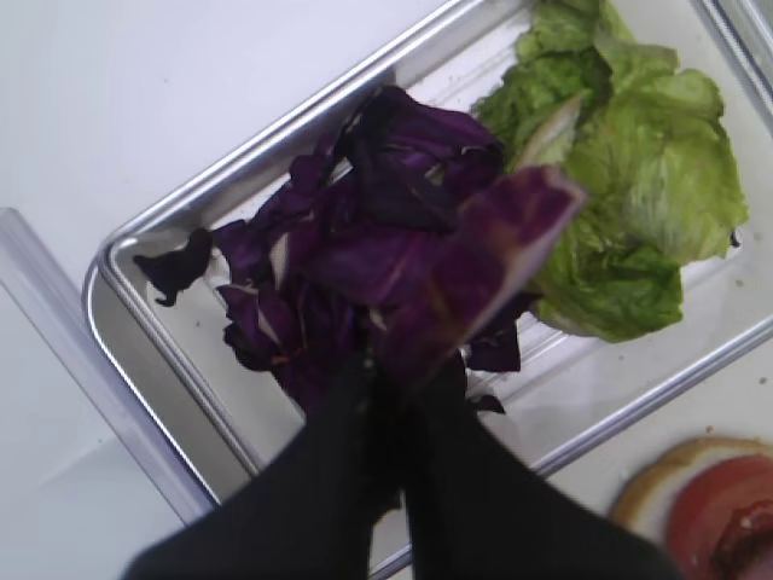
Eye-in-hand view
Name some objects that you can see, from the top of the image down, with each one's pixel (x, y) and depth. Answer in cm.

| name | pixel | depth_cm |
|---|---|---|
| green lettuce | [644, 135] | 20.0 |
| metal tray | [570, 395] | 22.7 |
| bread slice | [644, 506] | 21.8 |
| red tomato slice | [720, 526] | 20.5 |

